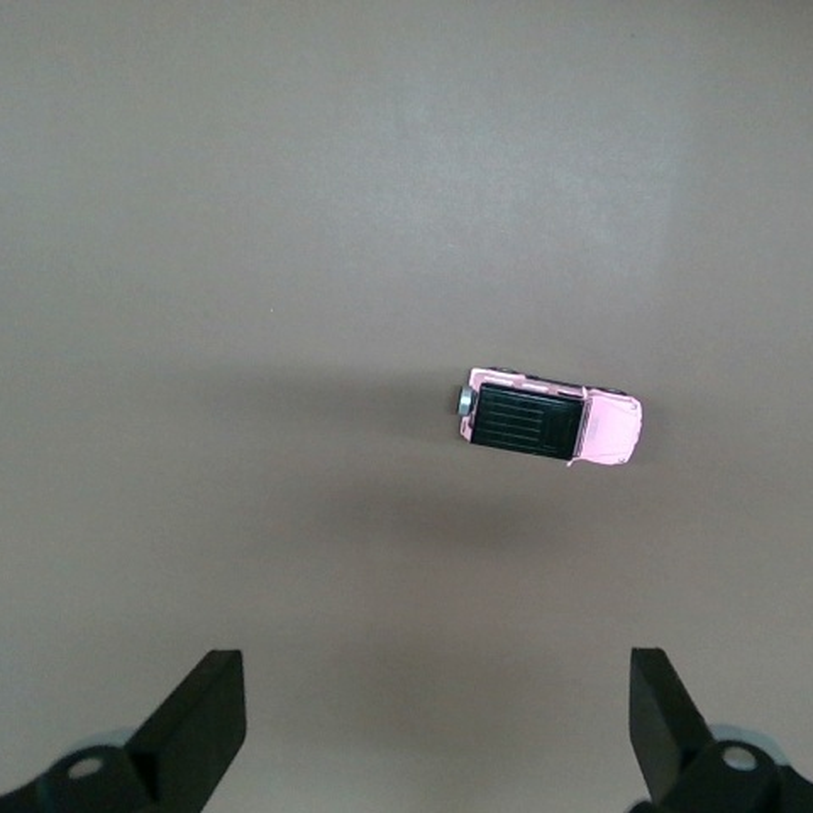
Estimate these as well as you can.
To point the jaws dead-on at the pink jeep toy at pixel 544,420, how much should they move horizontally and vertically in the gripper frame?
53 mm to the right, 34 mm up
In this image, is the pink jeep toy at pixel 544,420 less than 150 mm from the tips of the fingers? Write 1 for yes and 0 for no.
0
